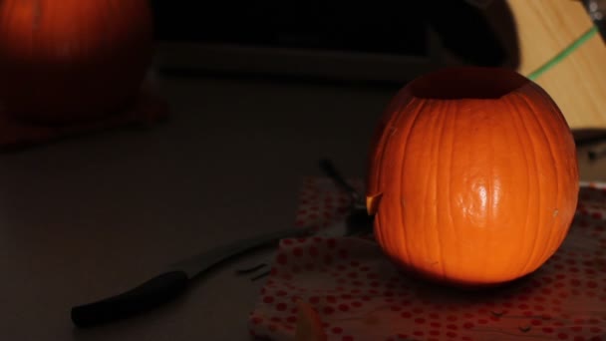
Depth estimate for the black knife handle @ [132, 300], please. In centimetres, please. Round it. 106cm
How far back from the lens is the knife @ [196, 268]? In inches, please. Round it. 45in
